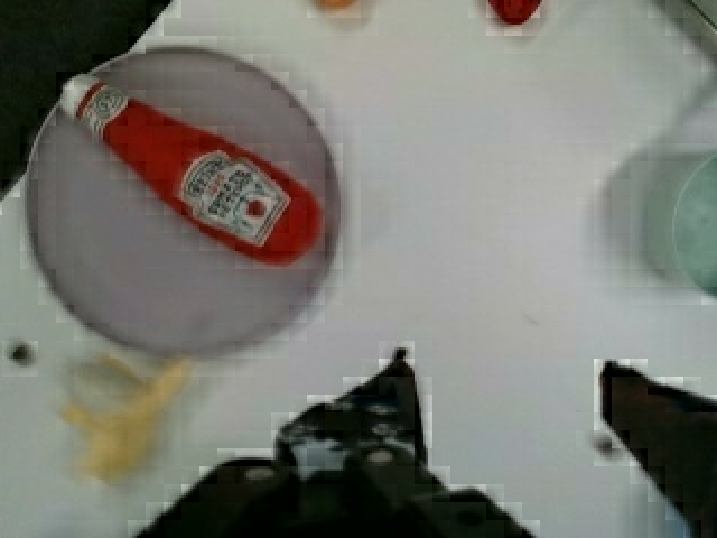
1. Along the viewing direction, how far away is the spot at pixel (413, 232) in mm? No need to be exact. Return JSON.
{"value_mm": 579}
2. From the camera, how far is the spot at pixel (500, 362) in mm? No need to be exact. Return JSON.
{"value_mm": 579}
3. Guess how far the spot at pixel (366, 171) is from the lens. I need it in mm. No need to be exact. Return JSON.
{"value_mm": 580}
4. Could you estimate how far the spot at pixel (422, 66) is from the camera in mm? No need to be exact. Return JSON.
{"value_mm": 580}
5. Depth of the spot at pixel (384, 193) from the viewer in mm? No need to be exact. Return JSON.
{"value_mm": 580}
